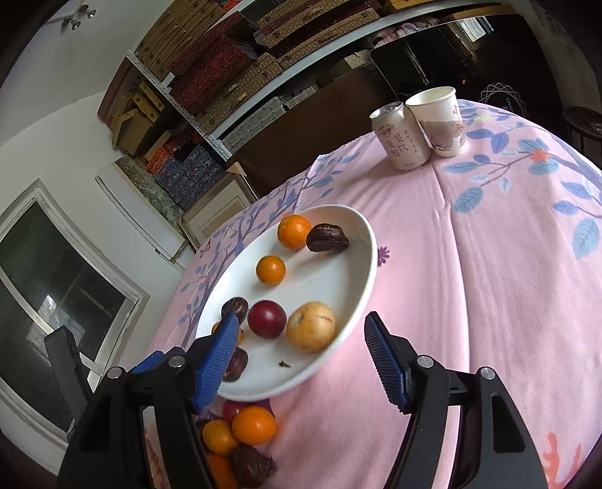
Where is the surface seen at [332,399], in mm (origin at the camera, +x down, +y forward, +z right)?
(110, 154, 23)

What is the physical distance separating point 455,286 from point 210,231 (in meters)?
1.440

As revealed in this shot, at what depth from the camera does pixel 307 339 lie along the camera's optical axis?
0.167 meters

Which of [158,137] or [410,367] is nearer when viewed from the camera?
[410,367]

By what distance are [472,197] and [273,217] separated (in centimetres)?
36.9

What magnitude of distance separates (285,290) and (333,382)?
0.439 feet

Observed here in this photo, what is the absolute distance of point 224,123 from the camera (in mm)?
1021

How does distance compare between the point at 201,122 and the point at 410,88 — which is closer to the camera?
the point at 410,88

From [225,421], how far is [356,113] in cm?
110.6

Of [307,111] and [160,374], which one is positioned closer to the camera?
[160,374]

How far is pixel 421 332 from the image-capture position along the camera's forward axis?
0.475ft

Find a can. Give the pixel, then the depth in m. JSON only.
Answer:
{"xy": [399, 140], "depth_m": 0.255}

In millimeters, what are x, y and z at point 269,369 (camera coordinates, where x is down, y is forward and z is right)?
(107, 201, -31)

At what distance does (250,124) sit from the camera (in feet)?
3.426

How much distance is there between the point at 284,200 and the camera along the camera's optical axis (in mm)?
487

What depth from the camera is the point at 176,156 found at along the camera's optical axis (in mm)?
1285

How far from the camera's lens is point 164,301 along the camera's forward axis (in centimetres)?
126.5

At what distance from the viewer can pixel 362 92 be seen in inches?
31.59
